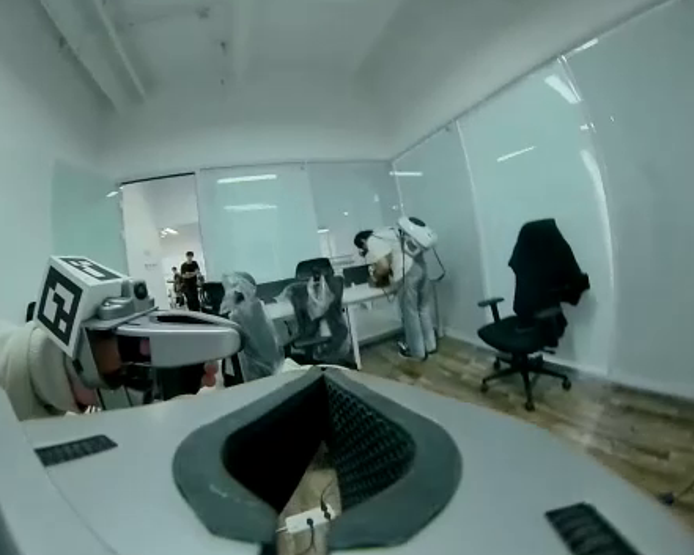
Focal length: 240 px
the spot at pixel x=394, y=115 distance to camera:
268.6 cm
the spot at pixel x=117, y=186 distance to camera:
177.4 cm
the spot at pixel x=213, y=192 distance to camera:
219.8 cm
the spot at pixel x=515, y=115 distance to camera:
146.5 cm
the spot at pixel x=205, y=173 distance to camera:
214.1 cm
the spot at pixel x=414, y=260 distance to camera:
214.5 cm
